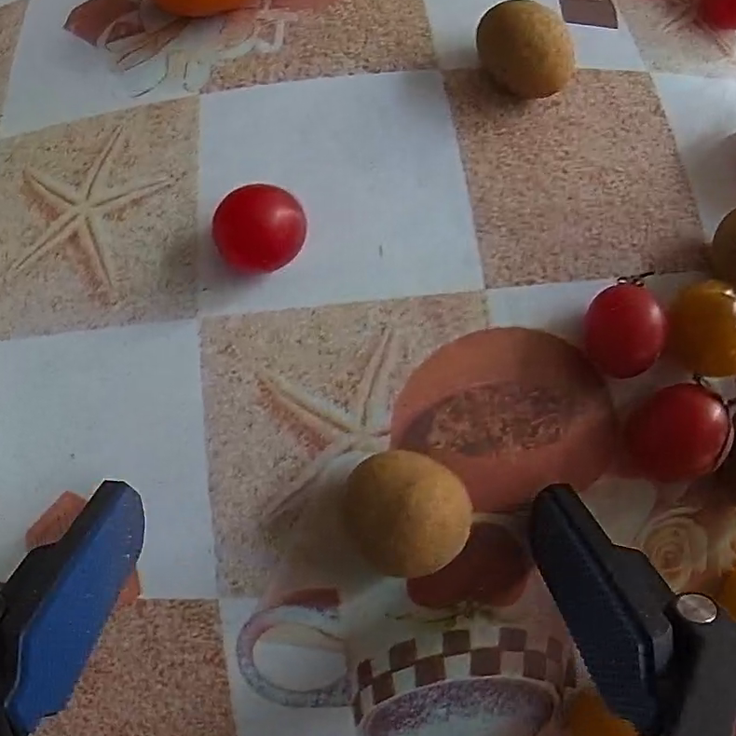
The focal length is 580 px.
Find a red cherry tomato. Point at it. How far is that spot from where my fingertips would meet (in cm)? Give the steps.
Where the fingertips would meet: pixel (332, 483), depth ≈ 13.1 cm
Red cherry tomato: pixel (258, 220), depth ≈ 11.5 cm
Ahead = object depth - fingertip depth = 11.5 - 13.1 = -1.6 cm
Right of the fingertips ≈ -1.5 cm
Down from the fingertips ≈ -5.8 cm
Distance = √(ahead² + right² + down²) = √((-1.6)² + (-1.5)² + (-5.8)²) = 6.2 cm
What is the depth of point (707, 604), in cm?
6.7
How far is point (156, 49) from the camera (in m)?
0.144
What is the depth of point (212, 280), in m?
0.128
